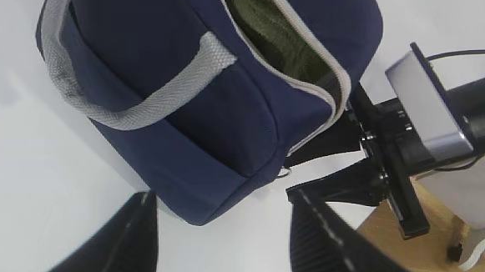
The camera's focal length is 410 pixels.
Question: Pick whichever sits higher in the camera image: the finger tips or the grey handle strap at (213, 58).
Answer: The grey handle strap at (213, 58) is higher in the camera image.

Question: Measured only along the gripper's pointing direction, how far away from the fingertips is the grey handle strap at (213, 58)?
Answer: Looks like 8.7 centimetres.

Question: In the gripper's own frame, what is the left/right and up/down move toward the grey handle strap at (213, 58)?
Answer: That's 0.5 centimetres left and 2.8 centimetres up.

